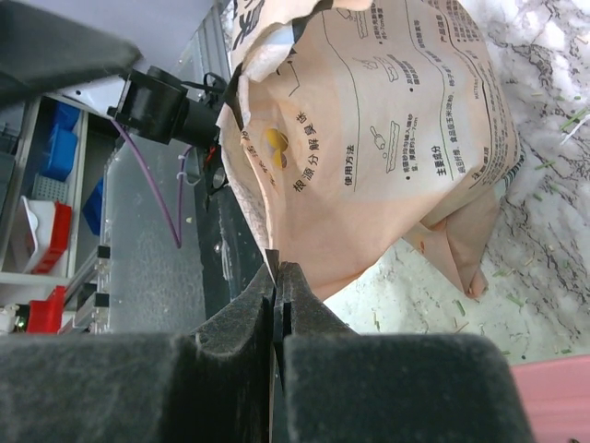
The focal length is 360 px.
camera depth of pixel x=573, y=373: 12.9 centimeters.
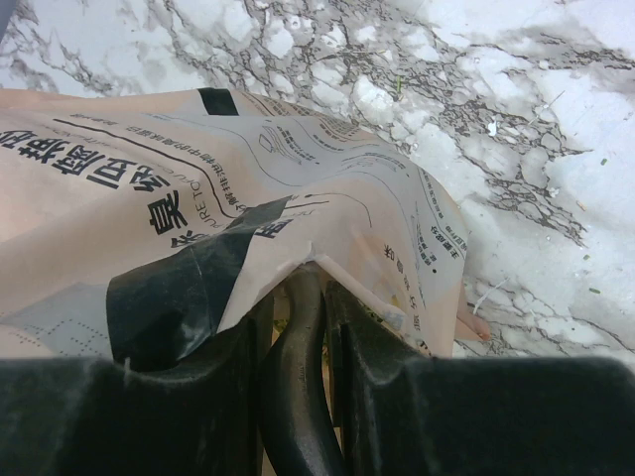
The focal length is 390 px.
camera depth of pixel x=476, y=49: 25.3 centimeters.
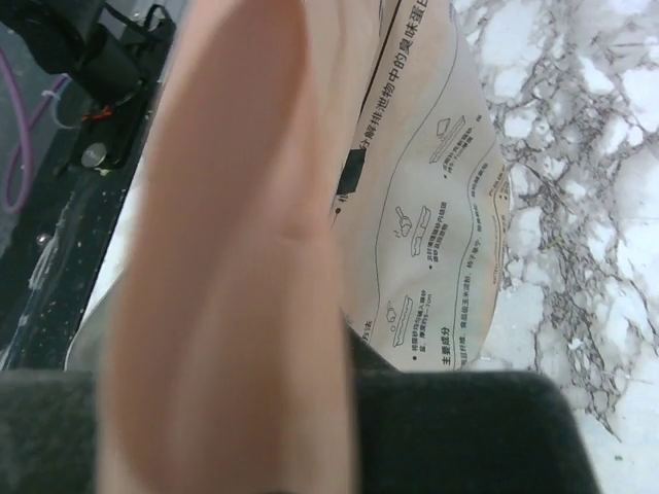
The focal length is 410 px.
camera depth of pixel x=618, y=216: 28.0 centimeters.
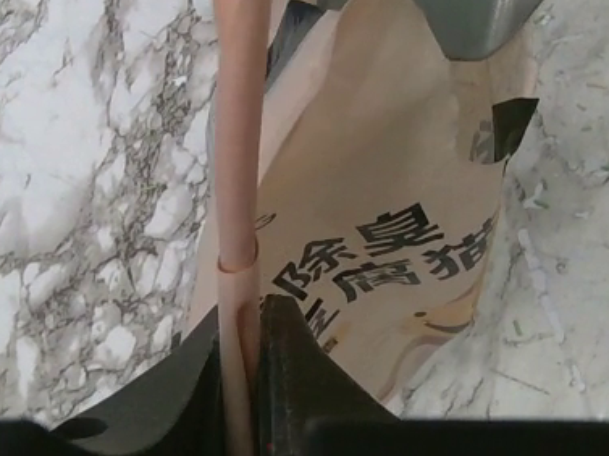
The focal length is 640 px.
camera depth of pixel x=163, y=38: 40.2 centimeters.
